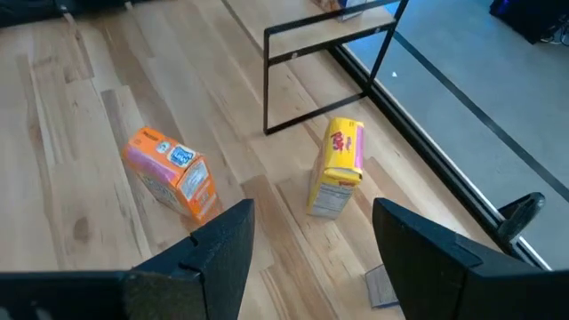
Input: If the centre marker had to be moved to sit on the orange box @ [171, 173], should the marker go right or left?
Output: left
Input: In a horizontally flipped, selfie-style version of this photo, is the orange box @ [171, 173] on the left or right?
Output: right
